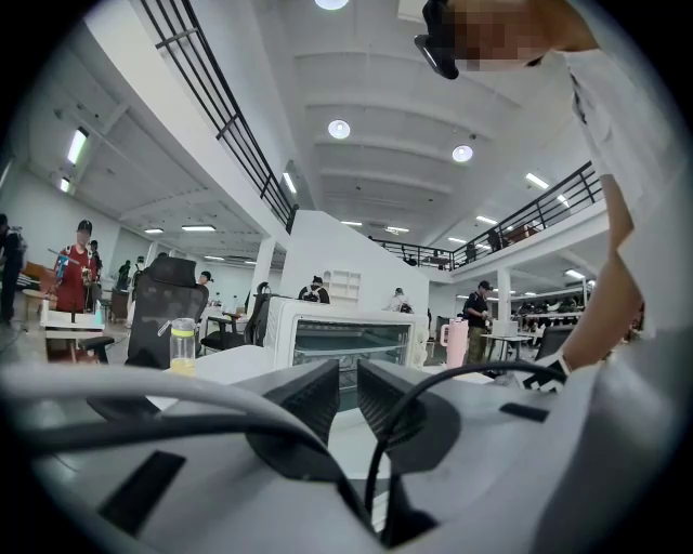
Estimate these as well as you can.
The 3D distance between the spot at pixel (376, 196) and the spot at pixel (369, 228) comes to 2.44 m.
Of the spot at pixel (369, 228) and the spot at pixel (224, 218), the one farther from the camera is the spot at pixel (369, 228).
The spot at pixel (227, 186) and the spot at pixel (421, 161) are 5.53 m apart.
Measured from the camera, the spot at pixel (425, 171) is 4.79 m away.
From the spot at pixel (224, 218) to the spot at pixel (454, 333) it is 4.48 m.
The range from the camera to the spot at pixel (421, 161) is 4.49 m.
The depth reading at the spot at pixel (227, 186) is 1.86 m.
